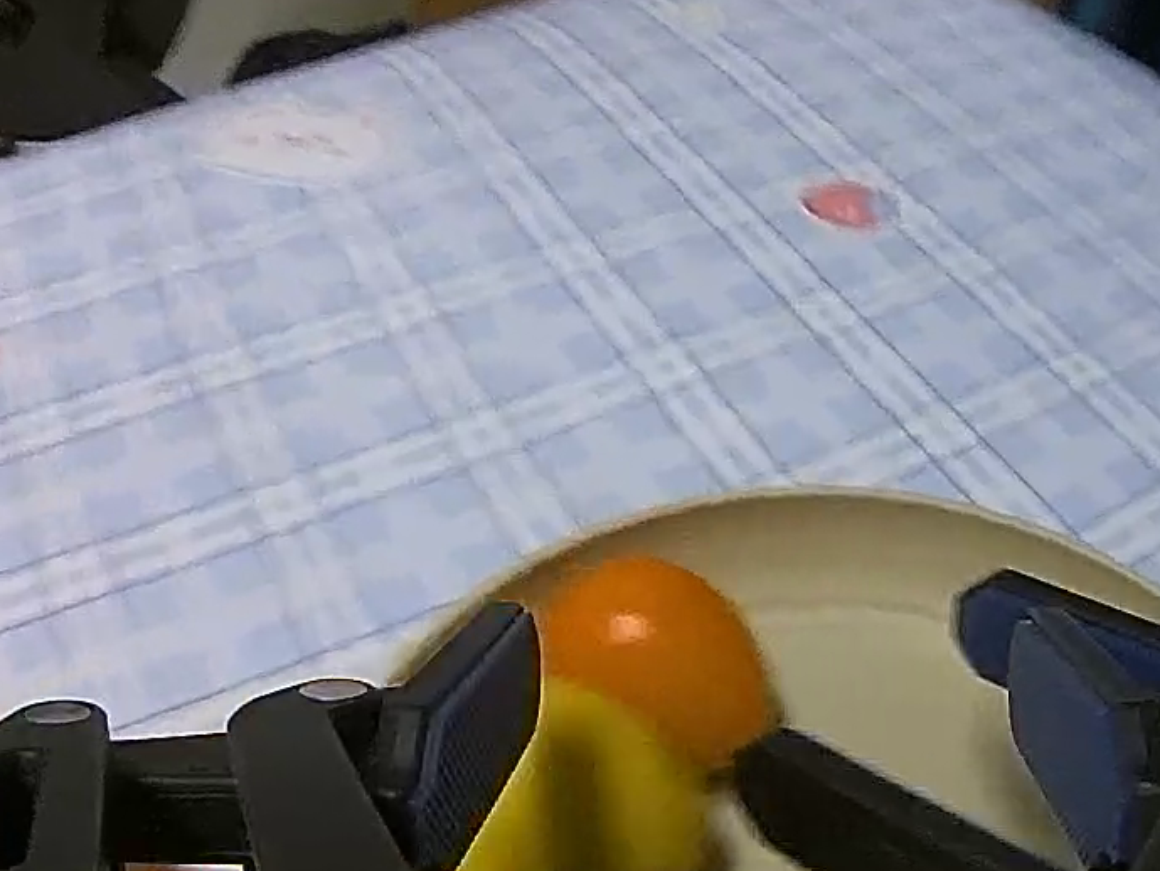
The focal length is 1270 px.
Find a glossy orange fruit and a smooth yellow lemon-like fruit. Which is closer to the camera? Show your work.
Glossy orange fruit: at (637, 627), depth ≈ 20.7 cm
Smooth yellow lemon-like fruit: at (590, 848), depth ≈ 16.9 cm
Compare the depths: 16.9 < 20.7
Closer to the camera: smooth yellow lemon-like fruit
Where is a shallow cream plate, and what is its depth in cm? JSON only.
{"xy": [842, 582], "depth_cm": 25.0}
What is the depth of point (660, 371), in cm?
31.3
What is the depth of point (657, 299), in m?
0.33
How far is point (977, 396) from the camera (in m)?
0.32
